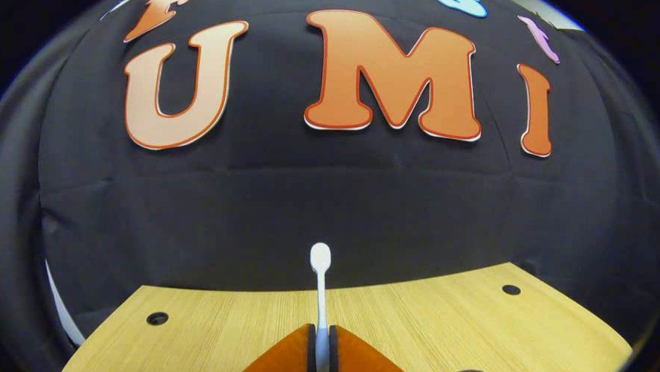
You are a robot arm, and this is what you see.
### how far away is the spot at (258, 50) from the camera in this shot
407mm.

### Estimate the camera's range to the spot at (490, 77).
435mm.

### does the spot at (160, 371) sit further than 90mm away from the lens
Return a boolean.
True

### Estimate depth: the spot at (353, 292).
524mm.

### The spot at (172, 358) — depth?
242mm.

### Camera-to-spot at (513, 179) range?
521mm.

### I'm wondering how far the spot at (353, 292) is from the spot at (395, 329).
172mm.

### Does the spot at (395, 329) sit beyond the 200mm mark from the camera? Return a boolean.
True

